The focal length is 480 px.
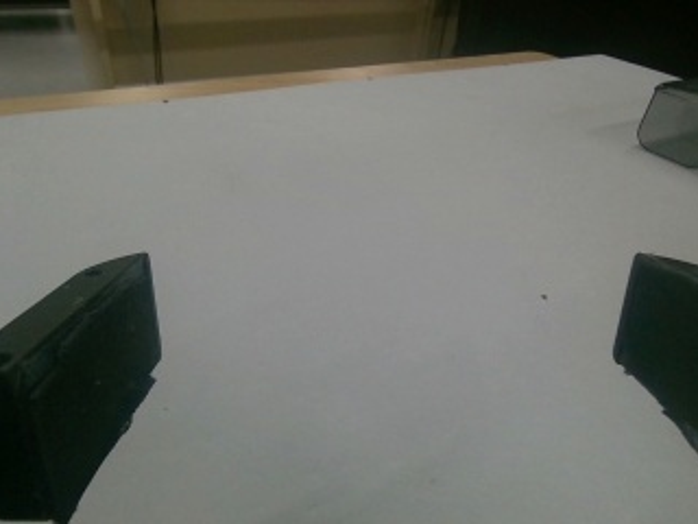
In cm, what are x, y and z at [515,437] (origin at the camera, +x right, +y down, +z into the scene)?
(5.5, 5.8, 15.8)

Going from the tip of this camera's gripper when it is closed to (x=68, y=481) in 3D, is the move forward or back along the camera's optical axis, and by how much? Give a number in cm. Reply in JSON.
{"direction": "back", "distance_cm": 5.2}

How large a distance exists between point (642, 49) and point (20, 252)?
1.160 m

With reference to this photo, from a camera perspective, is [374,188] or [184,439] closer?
[184,439]

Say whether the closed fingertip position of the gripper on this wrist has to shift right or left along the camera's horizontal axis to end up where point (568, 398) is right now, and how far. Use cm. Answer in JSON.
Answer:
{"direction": "right", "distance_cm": 7.3}

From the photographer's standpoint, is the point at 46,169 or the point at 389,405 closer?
the point at 389,405

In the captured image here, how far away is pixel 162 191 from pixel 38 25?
348.6 cm

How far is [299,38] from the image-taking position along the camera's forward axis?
1503mm

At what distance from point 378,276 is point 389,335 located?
0.123ft

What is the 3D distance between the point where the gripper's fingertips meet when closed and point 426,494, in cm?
6.8

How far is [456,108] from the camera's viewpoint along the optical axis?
1.409 ft

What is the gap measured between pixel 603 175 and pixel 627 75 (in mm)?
346

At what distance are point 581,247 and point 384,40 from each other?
1591mm

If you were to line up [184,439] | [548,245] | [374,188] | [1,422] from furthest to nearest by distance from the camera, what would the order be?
[374,188] → [548,245] → [184,439] → [1,422]

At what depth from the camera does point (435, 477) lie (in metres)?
0.144

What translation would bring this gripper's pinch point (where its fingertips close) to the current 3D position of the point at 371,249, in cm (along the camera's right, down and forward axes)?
(0.5, -1.4, 12.3)

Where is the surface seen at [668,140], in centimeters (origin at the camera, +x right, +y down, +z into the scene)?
(24.3, -9.2, 36.4)

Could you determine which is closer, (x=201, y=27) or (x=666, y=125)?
(x=666, y=125)

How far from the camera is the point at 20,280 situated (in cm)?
19.1

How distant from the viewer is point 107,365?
71 mm

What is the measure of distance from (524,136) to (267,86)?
0.261 metres

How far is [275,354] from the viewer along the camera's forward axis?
17.5cm

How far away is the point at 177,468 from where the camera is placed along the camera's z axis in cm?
13.6

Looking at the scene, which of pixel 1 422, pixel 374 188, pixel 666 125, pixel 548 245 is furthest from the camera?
pixel 666 125

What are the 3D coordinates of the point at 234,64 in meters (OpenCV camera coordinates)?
(-0.354, -0.610, 1.448)

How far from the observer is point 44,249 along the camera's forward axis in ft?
0.685

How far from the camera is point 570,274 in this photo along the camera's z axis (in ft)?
0.777
